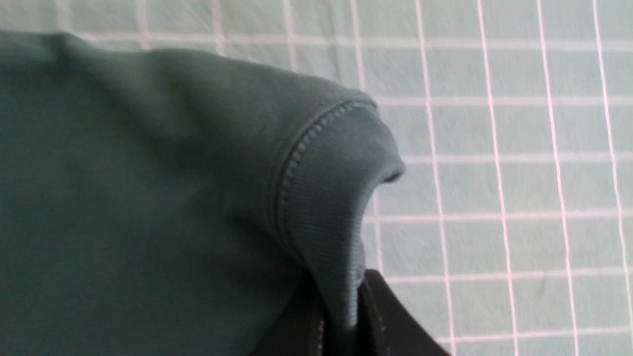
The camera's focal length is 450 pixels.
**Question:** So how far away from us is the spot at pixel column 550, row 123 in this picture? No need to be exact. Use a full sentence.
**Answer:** Relative to the camera, the spot at pixel column 550, row 123 sits at a depth of 31 cm.

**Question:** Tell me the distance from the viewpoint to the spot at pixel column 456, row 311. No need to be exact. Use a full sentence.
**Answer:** The distance between the camera and the spot at pixel column 456, row 311 comes out to 29 cm.

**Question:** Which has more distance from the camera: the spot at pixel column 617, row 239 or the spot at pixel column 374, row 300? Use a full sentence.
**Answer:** In this photo, of the spot at pixel column 374, row 300 and the spot at pixel column 617, row 239, the more distant one is the spot at pixel column 617, row 239.

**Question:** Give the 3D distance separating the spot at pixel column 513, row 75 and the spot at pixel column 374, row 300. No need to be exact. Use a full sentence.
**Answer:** From the spot at pixel column 513, row 75 to the spot at pixel column 374, row 300 it is 26 cm.

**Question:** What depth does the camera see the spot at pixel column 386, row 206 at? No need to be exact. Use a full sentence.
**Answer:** The distance between the lens and the spot at pixel column 386, row 206 is 29 cm.

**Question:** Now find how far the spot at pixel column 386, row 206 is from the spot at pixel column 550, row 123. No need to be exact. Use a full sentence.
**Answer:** The distance from the spot at pixel column 550, row 123 to the spot at pixel column 386, row 206 is 13 cm.

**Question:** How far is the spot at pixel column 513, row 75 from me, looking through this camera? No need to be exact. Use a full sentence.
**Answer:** Seen from the camera, the spot at pixel column 513, row 75 lies at a depth of 30 cm.

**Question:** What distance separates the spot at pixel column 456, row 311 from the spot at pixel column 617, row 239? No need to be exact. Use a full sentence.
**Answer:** The Euclidean distance from the spot at pixel column 456, row 311 to the spot at pixel column 617, row 239 measures 12 cm.

